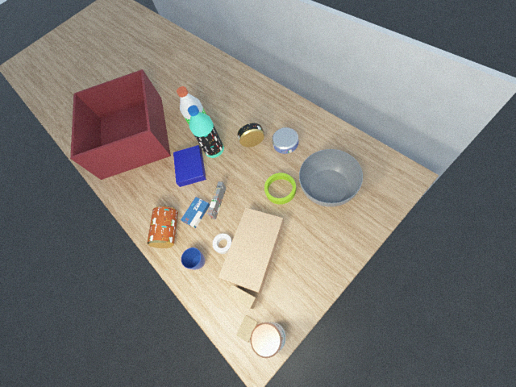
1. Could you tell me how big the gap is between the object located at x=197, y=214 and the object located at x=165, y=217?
1.0 cm
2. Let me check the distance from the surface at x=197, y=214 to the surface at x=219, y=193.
9.3 cm
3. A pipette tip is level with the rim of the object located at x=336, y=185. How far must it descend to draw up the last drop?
6.7 cm
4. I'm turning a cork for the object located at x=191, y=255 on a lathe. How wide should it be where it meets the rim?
5.4 cm
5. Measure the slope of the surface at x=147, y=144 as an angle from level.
90 deg
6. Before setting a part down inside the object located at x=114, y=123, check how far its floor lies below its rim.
13.2 cm
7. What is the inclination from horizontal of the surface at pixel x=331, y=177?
0 deg
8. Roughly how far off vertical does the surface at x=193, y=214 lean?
90 deg
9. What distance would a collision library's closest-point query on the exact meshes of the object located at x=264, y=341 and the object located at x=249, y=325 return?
1.4 cm
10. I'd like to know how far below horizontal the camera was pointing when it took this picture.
63 deg
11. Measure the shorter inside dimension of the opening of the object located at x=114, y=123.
24.9 cm
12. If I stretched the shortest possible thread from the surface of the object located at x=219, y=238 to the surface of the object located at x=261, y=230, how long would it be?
0.7 cm
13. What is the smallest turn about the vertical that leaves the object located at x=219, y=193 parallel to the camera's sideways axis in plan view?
75 deg
